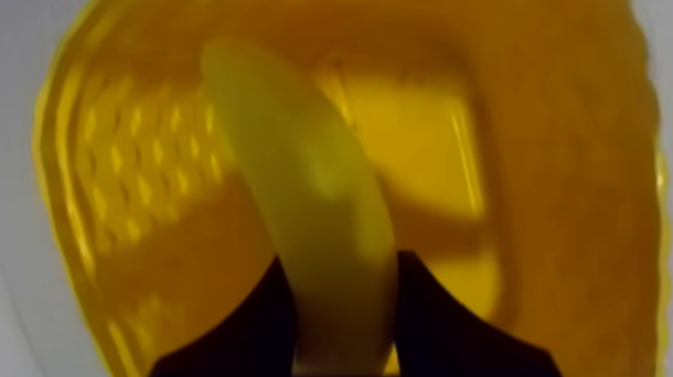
Work out how far the surface at [96, 226] is from the camera's viewpoint. Report lengths in mm. Answer in a sentence.
Along the camera's viewing axis, the surface at [96, 226] is 152 mm out.

Checking: how far is the surface at [70, 322] from the surface at [123, 74]? Report lengths in mm. Answer in a sentence.
The real-world distance between the surface at [70, 322] and the surface at [123, 74] is approximately 242 mm.

For this image, determine the depth of the surface at [501, 98]. Report lengths in mm. Answer in a sentence.
The camera is separated from the surface at [501, 98] by 191 mm.

Range to the surface at [47, 265]? Report lengths in mm. Answer in a sentence.
The surface at [47, 265] has a depth from the camera of 274 mm.

Given the surface at [123, 74] and the surface at [27, 324], return the one closer to the camera. Answer in a sentence.
Of the surface at [123, 74] and the surface at [27, 324], the lower depth value goes to the surface at [123, 74].

Depth of the surface at [429, 167] from the viewer? Report lengths in mm. Answer in a sentence.
The surface at [429, 167] sits 197 mm from the camera.

The surface at [70, 322] — depth? Report lengths in mm. Answer in a sentence.
The camera is separated from the surface at [70, 322] by 279 mm.

